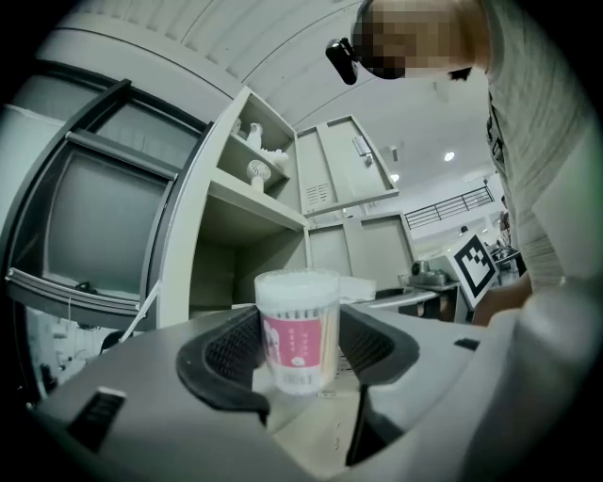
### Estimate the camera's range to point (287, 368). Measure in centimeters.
Roughly 6.7 cm from the viewpoint.

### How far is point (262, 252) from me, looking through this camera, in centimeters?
Maybe 49.7 cm.

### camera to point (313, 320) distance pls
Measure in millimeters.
Depth: 68 mm.

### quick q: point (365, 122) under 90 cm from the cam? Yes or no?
no

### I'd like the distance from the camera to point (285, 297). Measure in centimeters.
It's roughly 6.8 cm from the lens.

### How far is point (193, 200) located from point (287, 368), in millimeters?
208 mm

